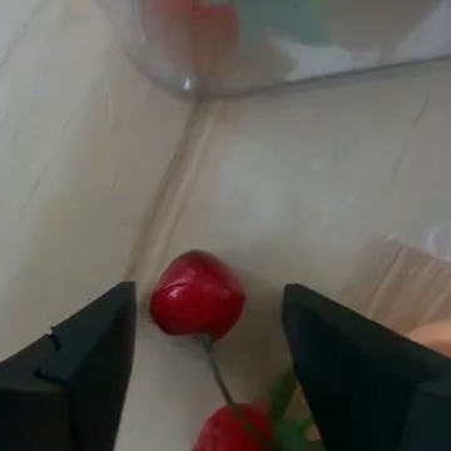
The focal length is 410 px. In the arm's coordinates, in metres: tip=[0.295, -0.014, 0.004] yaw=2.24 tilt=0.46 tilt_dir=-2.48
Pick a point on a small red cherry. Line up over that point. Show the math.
Small red cherry: pixel (196, 297)
Spot straight below the gripper: (211, 300)
Gap right in the image ≈ -0.004 m
Gap up in the image ≈ 0.001 m
Image right, in the arm's axes = (cos(yaw), sin(yaw)) = (cos(2.24), sin(2.24)) = (-0.620, 0.784)
Image up, in the arm's axes = (-sin(yaw), cos(yaw)) = (-0.784, -0.620)
Move = gap right × image right + gap up × image up = -0.004 × (-0.620, 0.784) + 0.001 × (-0.784, -0.620) = (0.002, -0.004) m
New position = tip + move = (0.295, -0.014) + (0.002, -0.004) = (0.297, -0.018) m
Distance to move = √(0.002² + (-0.004)²) = 0.004 m
Lined up before moving (within 0.02 m)? 0.004 < 0.02, so yes
